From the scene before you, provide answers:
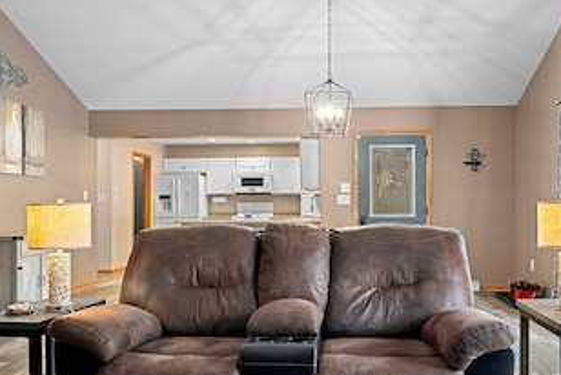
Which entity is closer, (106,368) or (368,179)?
(106,368)

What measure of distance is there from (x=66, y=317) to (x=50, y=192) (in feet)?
14.6

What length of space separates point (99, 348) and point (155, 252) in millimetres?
763

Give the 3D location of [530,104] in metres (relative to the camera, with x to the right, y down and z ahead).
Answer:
(2.82, -0.93, 6.60)

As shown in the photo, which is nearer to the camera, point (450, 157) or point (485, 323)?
point (485, 323)

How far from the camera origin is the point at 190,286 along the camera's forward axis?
2.99 m

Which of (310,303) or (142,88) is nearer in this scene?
(310,303)

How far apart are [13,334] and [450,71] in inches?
211

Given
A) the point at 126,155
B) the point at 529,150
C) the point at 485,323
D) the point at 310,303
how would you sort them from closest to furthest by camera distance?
the point at 485,323 < the point at 310,303 < the point at 529,150 < the point at 126,155

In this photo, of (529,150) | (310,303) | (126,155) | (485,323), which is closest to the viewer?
(485,323)

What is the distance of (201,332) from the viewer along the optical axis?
114 inches

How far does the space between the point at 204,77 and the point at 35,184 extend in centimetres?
214

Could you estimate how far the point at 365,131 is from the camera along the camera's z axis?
23.9 ft

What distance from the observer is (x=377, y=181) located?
23.9 ft

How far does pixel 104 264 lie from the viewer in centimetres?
877

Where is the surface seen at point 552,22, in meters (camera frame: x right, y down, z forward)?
(2.61, -1.58, 5.64)

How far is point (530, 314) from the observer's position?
2720 mm

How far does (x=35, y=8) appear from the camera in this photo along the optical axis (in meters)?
5.83

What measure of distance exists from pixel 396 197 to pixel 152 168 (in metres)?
4.40

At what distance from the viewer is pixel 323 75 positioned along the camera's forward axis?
676cm

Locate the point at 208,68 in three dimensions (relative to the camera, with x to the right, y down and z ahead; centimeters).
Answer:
(-78, -131, 673)

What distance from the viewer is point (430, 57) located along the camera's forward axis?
637 cm

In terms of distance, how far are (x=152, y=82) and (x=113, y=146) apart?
2057mm
